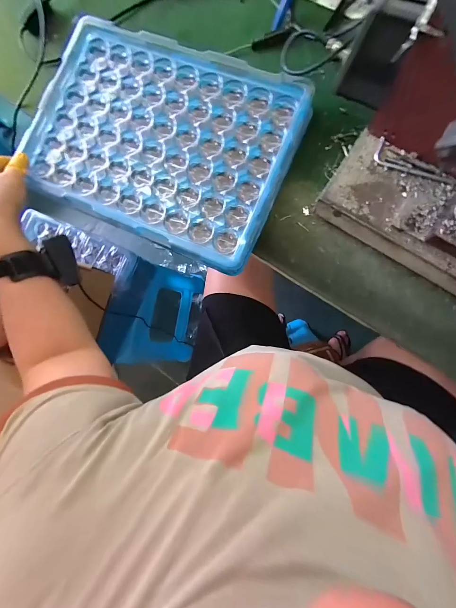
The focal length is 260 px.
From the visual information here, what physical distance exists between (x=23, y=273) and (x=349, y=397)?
1.356 feet

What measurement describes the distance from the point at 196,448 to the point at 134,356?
1.991 feet

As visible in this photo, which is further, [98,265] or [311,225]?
[98,265]

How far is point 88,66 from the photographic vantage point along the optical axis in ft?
1.37

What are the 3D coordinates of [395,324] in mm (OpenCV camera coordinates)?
(221, 27, 349)

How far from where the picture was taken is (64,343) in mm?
375

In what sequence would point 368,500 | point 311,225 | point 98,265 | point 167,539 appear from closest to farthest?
1. point 167,539
2. point 368,500
3. point 311,225
4. point 98,265

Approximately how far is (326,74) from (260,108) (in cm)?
11.3

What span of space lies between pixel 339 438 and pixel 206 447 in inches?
4.80

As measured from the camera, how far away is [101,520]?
15.3 cm

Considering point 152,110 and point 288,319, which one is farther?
point 288,319

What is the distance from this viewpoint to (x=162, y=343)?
2.824 ft

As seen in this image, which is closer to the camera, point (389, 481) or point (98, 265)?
point (389, 481)

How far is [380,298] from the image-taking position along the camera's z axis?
34.9 centimetres

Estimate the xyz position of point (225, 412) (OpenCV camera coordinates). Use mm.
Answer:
(-2, 94, 227)

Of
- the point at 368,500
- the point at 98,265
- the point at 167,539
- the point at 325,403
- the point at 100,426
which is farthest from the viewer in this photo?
the point at 98,265

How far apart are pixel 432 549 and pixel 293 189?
39.0 centimetres

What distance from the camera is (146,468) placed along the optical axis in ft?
0.59

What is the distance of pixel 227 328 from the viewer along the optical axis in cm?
52.1

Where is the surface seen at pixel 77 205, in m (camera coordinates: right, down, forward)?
(-0.213, -0.139, 0.372)

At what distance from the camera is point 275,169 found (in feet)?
1.17

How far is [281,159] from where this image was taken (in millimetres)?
359

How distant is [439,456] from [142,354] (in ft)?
2.31
